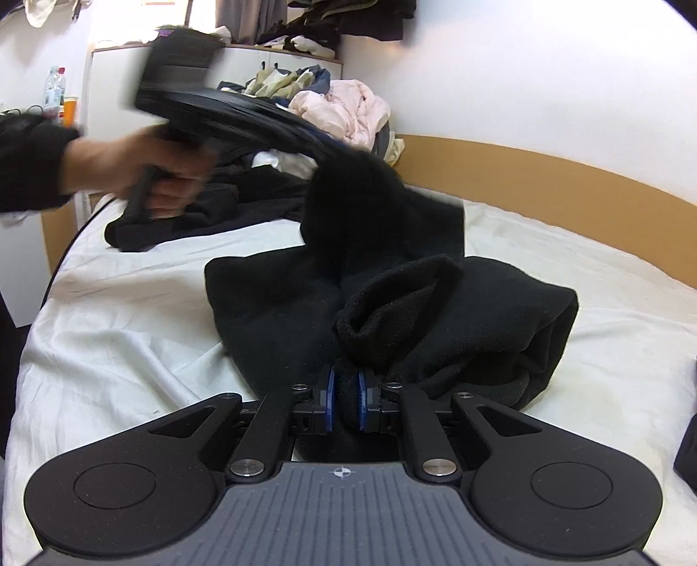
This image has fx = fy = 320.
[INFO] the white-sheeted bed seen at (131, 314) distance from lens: 24.8 cm
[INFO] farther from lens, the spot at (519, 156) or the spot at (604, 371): the spot at (519, 156)
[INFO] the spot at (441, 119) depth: 112.6 cm
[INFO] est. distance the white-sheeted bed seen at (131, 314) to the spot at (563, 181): 107.5 cm
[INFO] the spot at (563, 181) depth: 78.9 cm
